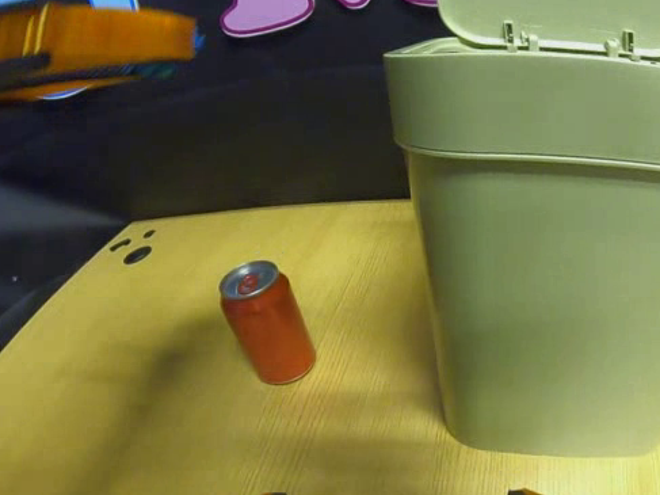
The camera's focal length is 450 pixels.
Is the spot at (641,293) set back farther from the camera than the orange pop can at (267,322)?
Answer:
no
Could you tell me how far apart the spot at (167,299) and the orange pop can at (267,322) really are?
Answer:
approximately 11.5in
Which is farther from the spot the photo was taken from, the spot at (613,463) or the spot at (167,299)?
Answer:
the spot at (167,299)
